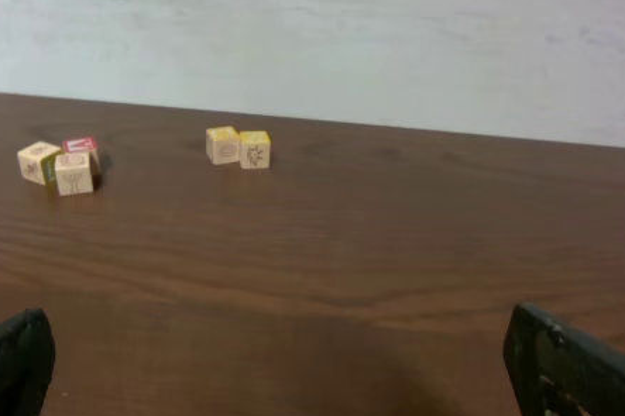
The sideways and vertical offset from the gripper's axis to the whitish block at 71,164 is 0.18m left and 0.09m down.
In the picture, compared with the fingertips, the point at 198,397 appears lower.
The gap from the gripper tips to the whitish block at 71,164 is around 0.37m.
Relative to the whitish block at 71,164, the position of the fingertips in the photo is lower.
